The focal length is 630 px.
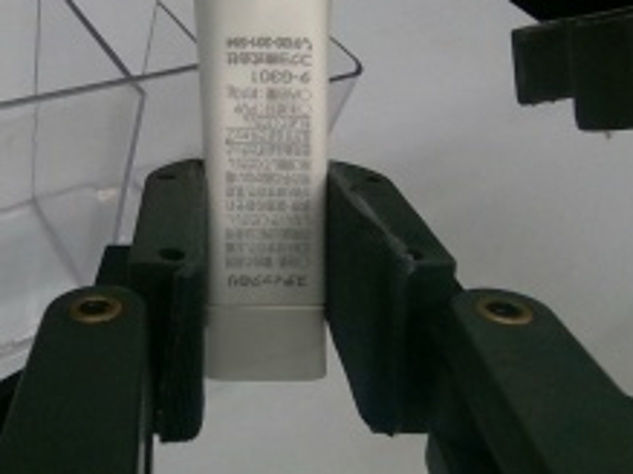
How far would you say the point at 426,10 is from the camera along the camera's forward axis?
46.2cm

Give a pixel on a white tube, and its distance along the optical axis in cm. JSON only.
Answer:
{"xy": [264, 125], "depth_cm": 9.1}

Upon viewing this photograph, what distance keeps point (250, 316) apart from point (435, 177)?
0.240 m

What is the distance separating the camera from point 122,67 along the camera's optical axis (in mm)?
147

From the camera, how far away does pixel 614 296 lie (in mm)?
317

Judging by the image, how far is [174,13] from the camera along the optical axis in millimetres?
204

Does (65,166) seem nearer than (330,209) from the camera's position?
No

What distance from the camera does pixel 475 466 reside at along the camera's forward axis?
6.7 centimetres

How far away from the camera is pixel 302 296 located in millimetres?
103

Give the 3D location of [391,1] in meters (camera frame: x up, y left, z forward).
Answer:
(0.168, -0.052, 0.453)

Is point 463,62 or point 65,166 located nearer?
point 65,166

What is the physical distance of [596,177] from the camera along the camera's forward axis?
15.14 inches

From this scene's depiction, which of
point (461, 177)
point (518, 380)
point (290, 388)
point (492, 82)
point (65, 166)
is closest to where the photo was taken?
point (518, 380)

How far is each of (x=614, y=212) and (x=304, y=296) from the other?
309mm

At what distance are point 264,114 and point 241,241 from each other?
2.0 centimetres

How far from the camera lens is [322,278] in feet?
0.337

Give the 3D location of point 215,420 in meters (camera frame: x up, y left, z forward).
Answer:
(-0.059, 0.033, 0.201)
